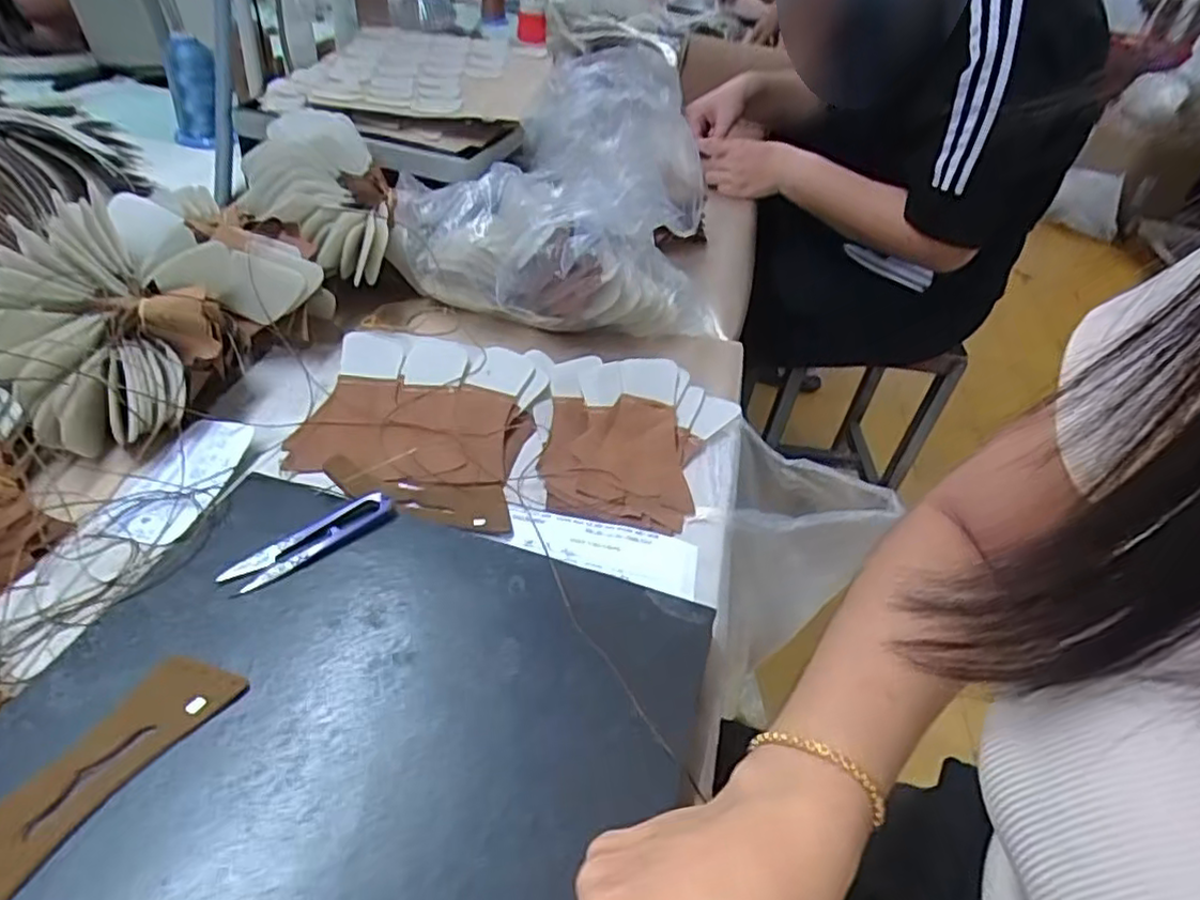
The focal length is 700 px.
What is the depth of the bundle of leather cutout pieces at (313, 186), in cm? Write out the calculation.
Opposite edges: (244, 156), (384, 258)
Physical size ≈ 15.7 cm
Apparent size = √((384 − 244)² + (258 − 156)²) = 173 px
Distance = focal length × physical size ÷ apparent size = 700 × 15.7 ÷ 173 = 63.5 cm
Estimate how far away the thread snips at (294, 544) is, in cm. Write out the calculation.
Opposite edges: (221, 584), (386, 496)
Physical size ≈ 10.8 cm
Apparent size = √((386 − 221)² + (584 − 496)²) = 187 px
Distance = focal length × physical size ÷ apparent size = 700 × 10.8 ÷ 187 = 40.4 cm
